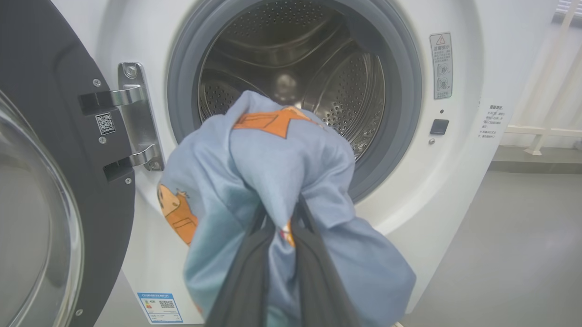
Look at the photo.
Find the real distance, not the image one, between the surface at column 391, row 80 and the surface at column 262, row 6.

181mm

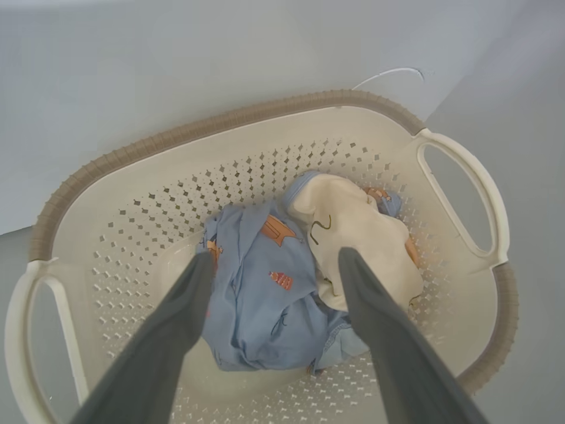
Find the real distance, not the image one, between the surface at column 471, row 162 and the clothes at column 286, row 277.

156mm

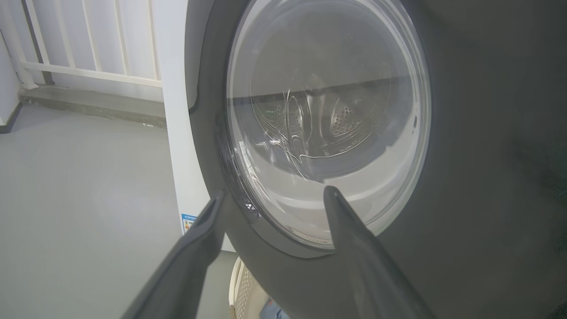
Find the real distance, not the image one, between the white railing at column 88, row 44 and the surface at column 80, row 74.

173mm

